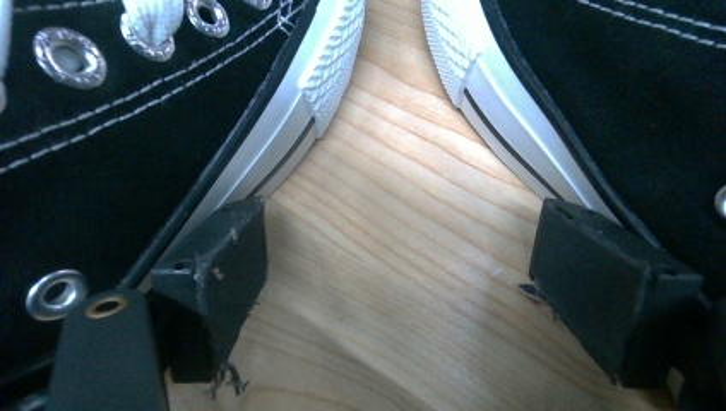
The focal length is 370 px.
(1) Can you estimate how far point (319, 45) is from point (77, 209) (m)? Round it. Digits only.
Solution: 0.07
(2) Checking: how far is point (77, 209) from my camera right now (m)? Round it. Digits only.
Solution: 0.07
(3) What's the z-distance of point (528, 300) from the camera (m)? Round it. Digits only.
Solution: 0.10
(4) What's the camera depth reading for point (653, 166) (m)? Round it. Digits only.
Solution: 0.07
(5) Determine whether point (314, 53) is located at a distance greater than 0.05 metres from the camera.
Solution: yes
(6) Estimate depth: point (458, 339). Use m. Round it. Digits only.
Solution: 0.10
